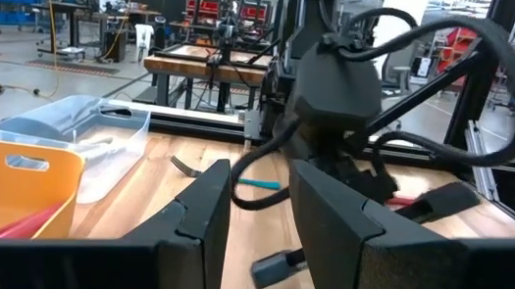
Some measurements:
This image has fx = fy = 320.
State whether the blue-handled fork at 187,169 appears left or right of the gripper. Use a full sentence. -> To grasp the blue-handled fork at 187,169, the jaws have to slide left.
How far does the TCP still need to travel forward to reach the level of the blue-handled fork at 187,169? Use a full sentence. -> To be level with the blue-handled fork at 187,169, the gripper must still advance 0.345m.
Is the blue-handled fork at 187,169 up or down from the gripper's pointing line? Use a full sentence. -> To aim directly at the blue-handled fork at 187,169, the end effector must shift, in its own frame, down.
